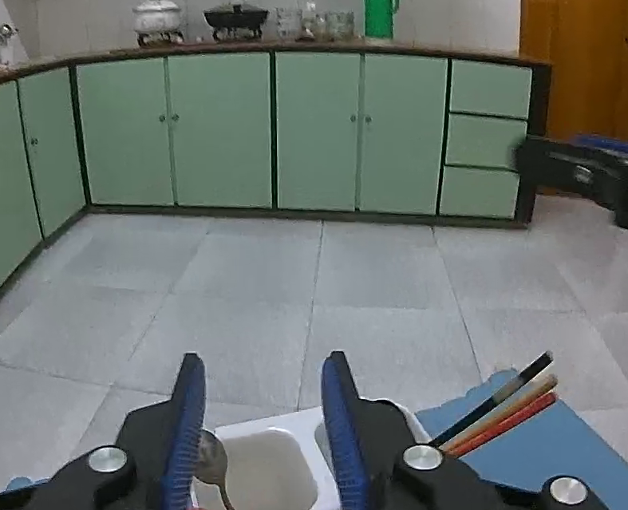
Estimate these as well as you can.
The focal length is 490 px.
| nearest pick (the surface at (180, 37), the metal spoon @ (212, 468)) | metal spoon @ (212, 468) |
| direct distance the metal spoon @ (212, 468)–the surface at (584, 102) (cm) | 280.7 |
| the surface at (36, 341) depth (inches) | 52.0 |
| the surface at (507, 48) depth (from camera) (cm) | 227.3 |
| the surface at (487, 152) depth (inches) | 78.6 |
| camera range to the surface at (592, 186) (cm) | 15.1 |
